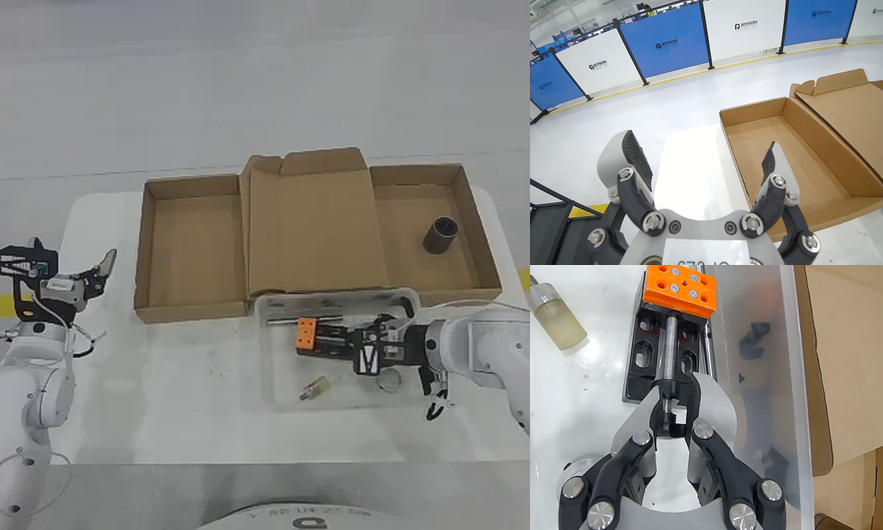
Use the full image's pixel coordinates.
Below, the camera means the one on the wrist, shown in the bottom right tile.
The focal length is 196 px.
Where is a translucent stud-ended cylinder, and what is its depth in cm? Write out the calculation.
Position in the image: (556, 318)
Edges: (537, 320), (564, 301)
Span in pixels = √((564 - 537)² + (320 - 301)²) = 33 px
Real span ≈ 2.4 cm
Depth = focal length × real span / span in pixels = 196 × 2.4 / 33 = 14.3 cm
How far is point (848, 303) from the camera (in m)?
0.218
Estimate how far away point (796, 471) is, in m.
0.127
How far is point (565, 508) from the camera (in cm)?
6.7
